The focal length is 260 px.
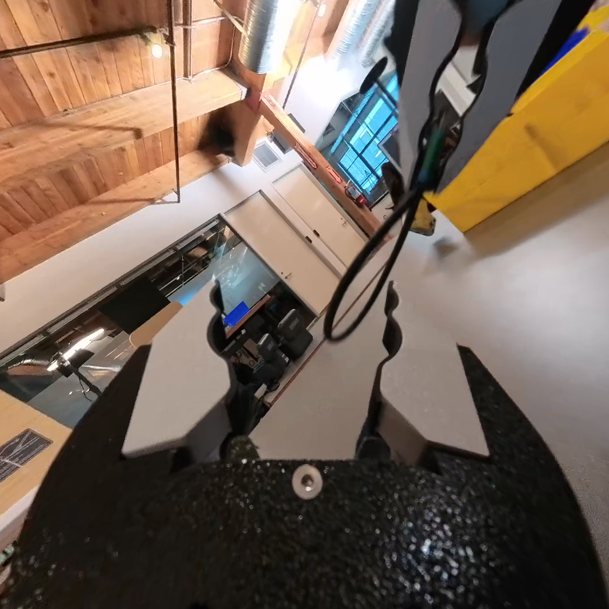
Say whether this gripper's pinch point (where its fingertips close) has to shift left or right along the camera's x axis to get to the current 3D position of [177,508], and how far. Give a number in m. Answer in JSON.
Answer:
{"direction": "left", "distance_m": 0.023}

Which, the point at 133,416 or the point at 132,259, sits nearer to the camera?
the point at 133,416

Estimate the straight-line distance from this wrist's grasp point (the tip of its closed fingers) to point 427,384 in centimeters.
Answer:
9.4

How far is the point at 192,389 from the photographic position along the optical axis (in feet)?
0.24

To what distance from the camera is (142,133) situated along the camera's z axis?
274.8cm

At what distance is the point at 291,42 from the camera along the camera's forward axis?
12.824 ft

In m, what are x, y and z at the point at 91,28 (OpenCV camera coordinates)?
(-1.758, -2.273, 2.106)

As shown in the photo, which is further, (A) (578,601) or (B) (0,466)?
(B) (0,466)

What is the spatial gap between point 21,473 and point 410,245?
0.79 m

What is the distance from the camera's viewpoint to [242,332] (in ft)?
5.81

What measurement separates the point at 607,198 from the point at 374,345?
0.27 m

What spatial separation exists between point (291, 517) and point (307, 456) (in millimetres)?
252

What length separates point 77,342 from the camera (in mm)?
1337

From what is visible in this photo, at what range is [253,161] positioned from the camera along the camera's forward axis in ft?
15.80

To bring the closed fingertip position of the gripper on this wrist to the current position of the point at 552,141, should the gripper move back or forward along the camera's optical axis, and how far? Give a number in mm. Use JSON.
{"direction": "forward", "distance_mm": 180}

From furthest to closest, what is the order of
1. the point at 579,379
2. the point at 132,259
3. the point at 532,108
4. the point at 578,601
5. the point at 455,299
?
the point at 132,259 → the point at 532,108 → the point at 455,299 → the point at 579,379 → the point at 578,601

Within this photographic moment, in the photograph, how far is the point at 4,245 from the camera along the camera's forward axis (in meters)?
2.96

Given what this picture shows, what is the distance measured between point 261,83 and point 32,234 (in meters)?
3.42

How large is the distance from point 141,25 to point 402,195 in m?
2.85

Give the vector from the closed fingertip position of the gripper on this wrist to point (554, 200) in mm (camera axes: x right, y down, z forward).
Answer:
(297, -108, 151)

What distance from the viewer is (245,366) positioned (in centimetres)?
202.6

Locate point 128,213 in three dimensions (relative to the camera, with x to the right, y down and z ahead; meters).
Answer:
(-2.496, -1.289, 3.626)

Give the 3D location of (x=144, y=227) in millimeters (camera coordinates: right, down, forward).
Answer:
(-2336, -1125, 3737)

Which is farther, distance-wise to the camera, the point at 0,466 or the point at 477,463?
the point at 0,466

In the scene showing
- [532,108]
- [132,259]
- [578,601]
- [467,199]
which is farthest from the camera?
[132,259]

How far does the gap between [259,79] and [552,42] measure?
427.5cm

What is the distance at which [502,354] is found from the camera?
0.19 meters
